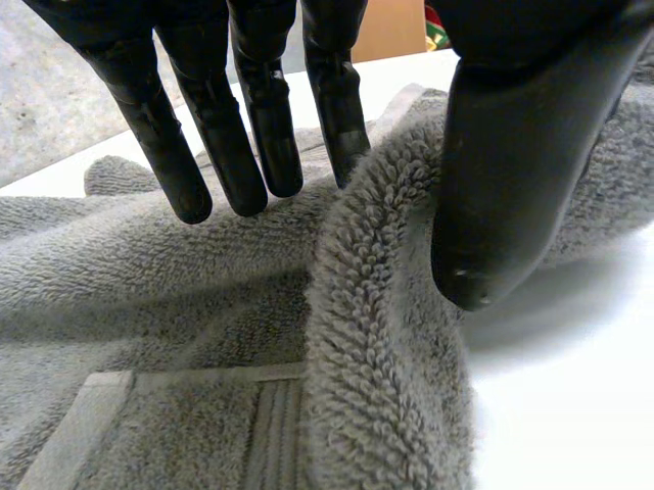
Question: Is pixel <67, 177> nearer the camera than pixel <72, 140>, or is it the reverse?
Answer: pixel <67, 177>

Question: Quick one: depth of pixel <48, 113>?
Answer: ~24 in

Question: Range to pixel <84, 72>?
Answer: ~25 in

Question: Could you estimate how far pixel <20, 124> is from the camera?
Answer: ~23 in

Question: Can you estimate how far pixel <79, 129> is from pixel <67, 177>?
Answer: ~7 in

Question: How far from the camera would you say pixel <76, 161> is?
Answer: ~23 in

